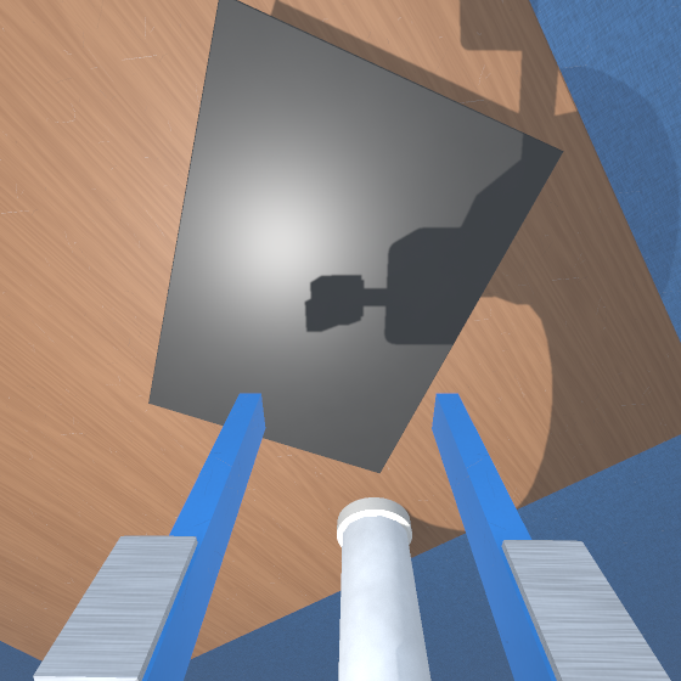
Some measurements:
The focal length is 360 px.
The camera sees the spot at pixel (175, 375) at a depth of 0.26 m.
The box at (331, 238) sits 0.22 m from the camera.
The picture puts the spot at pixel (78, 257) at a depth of 0.31 m.
